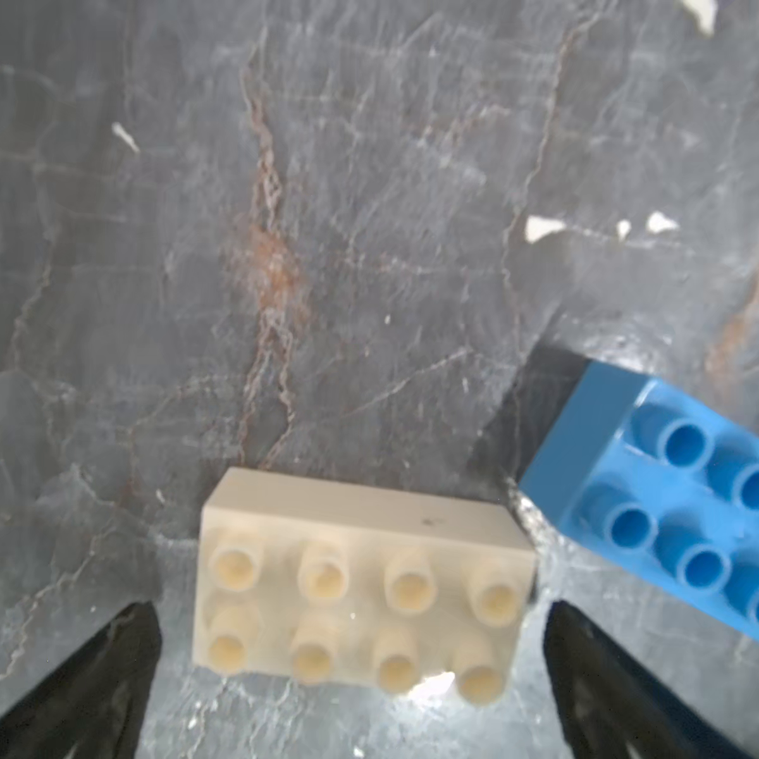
If the blue brick at pixel (725, 518) swapped spots with whatever lies at the centre of the frame, would the centre item head left or right?
Right
If a printed copy of the photo were rotated by 180 degrees once, where would the blue brick at pixel (725, 518) be, right or left?
Left
